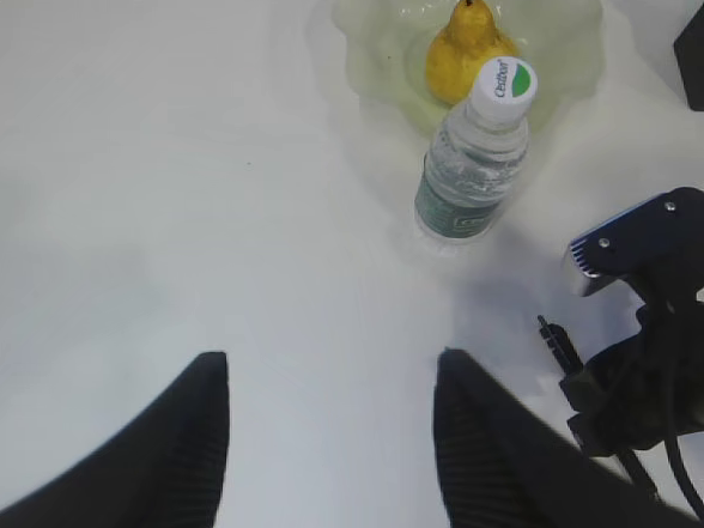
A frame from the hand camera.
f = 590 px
> Distance and direction, both horizontal and vertical, from the gripper's aim to the pear at (471, 41) (inches)? Just the number. Positive means right and up.
4.3, 2.0
> How far across, left or right, is the bottle cap at (503, 92) from the jaws (inches)? Just the number. Use signs: + is right.
3.5
> Depth reading at the bottle cap at (503, 92) (inches)? Just the number.
12.0
> wrist view, how much up or down to line the jaws with the bottle cap at (503, 92) (inches)? Just the number. Use signs: + is up.
1.3
> How far forward until the jaws are level with the pear at (471, 41) (inches)? Just the number.
14.7
